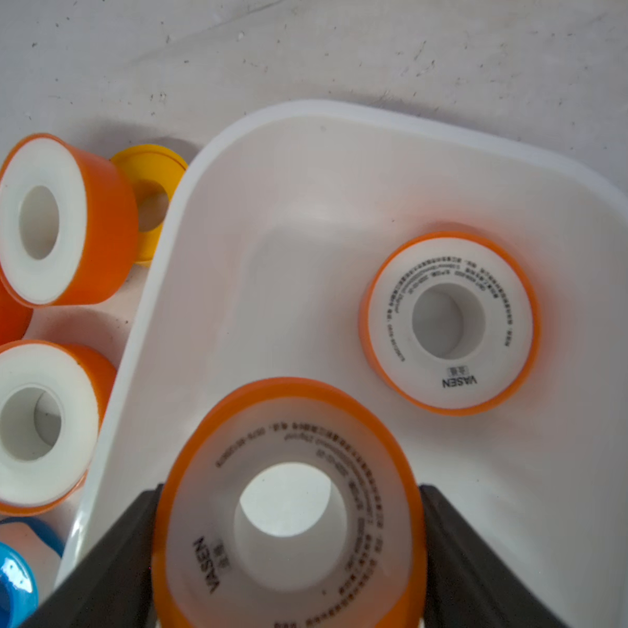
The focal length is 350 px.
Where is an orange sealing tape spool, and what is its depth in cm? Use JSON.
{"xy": [236, 572], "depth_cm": 8.8}
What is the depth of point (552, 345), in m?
0.14
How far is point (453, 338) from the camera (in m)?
0.17
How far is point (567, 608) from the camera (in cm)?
11.0
